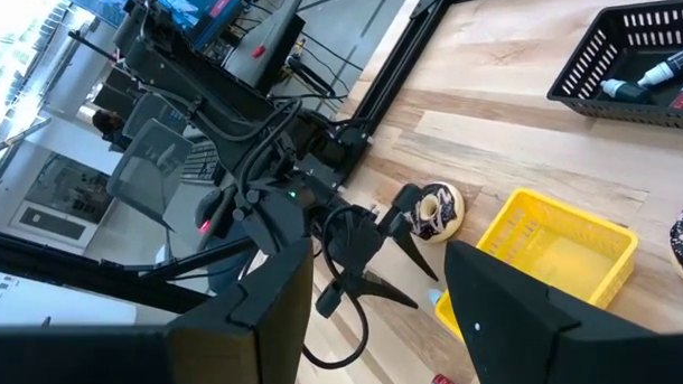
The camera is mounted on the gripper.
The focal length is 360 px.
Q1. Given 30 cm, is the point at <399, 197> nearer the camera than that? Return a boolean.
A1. False

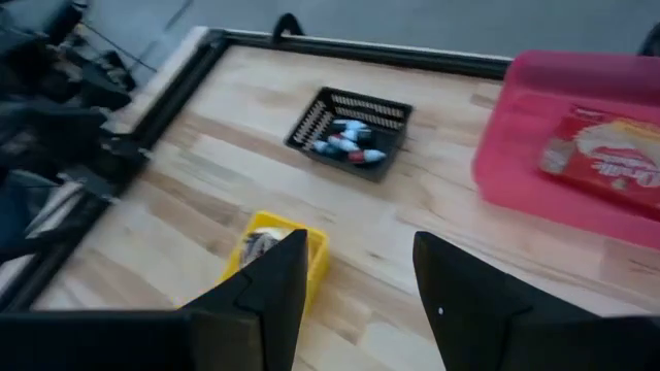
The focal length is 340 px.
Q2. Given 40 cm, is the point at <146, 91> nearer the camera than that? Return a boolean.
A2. False

